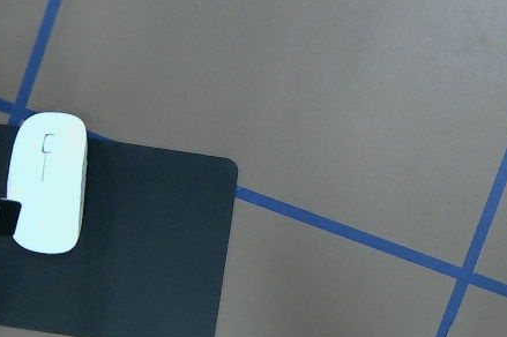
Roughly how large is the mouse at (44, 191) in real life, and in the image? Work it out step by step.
Real span ≈ 11.1 cm
Edge pixels: (40, 251), (51, 112)
Span in the image = sqrt((51 - 40)^2 + (251 - 112)^2) = 139 px
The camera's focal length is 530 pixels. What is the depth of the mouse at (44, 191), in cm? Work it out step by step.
Depth = focal length * real span / span in the image = 530 * 11.1 / 139 = 42.3 cm
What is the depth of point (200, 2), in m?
0.44
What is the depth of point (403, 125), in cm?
44.1
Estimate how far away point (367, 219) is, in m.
0.44
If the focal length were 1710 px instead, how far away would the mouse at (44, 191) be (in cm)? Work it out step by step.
Depth = focal length * real span / span in the image = 1710 * 11.1 / 139 = 136.6 cm
